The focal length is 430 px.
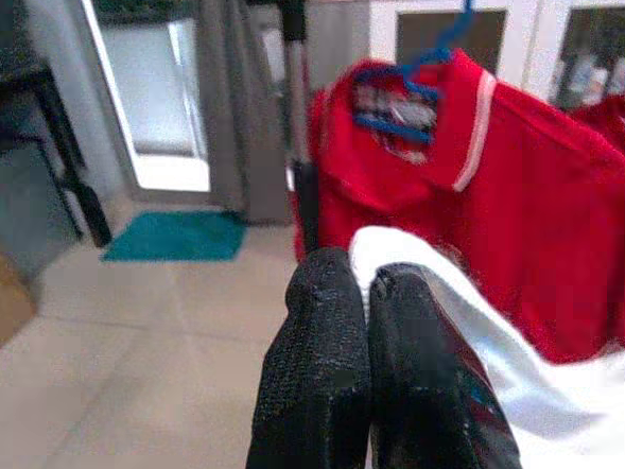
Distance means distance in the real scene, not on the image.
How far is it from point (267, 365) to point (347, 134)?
441 mm

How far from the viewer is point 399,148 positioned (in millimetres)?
456

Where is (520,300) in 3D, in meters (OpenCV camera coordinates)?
(0.195, 0.062, 0.400)

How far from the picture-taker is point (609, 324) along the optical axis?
0.354m

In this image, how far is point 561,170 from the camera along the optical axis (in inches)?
13.02

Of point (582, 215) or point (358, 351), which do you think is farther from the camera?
point (582, 215)

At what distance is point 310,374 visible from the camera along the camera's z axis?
0.058m

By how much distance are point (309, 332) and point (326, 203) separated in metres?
0.463

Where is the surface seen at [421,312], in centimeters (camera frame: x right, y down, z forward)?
(1.8, 1.3, 6.9)

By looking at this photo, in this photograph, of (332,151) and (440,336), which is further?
(332,151)

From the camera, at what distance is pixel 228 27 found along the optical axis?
1275 millimetres

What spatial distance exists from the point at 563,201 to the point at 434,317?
32.8cm

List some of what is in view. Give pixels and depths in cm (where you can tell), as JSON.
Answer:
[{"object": "red polo", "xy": [488, 160], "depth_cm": 36.8}, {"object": "blue hanger", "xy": [435, 56]}]

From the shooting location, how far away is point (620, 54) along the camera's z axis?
38.97 inches

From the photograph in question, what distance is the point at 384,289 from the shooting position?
7.7cm

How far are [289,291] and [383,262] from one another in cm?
2.2

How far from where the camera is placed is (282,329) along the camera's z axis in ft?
0.225

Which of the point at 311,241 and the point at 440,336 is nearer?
the point at 440,336
